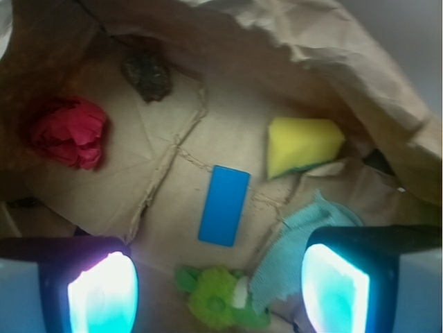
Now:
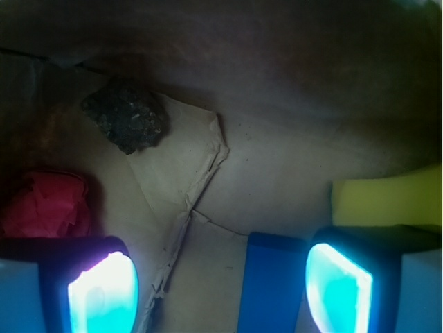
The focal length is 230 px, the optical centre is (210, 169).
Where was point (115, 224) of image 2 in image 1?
[119, 152]
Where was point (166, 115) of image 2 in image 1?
[170, 82]
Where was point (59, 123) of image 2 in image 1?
[87, 73]
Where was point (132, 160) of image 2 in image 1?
[141, 108]
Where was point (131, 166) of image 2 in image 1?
[139, 112]
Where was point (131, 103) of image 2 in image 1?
[155, 66]
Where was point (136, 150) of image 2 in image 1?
[144, 102]
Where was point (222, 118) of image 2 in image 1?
[206, 90]
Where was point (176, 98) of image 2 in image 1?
[178, 72]
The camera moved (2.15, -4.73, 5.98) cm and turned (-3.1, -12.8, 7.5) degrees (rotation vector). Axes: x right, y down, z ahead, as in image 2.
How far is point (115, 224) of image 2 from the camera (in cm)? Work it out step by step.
Same point in image 1: (119, 152)
Lens distortion: small
Without the rotation = (119, 152) rotated by (3.1, 12.8, -7.5) degrees = (172, 149)
Parallax in y = 149 - 224 = -75 px
Pixels from centre = 149 - 169 = -20 px
Depth = (focal length * move down - pixels from centre * move ahead) / parallax = (230 * (-4.73) - (-20) * 5.98) / (-75) = (-1087.9 - (-119.6)) / (-75) = -968.3 / (-75) = 12.9 cm
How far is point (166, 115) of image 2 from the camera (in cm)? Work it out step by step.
Same point in image 1: (170, 82)
Lens distortion: small
Without the rotation = (170, 82) rotated by (3.1, 12.8, -7.5) degrees = (210, 72)
Parallax in x = 210 - 166 = 44 px
Pixels from centre = 210 - 210 = 0 px
Depth = (focal length * move right - pixels from centre * move ahead) / parallax = (230 * 2.15 - 0 * 5.98) / 44 = (494.5 - 0) / 44 = 494.5 / 44 = 11.2 cm
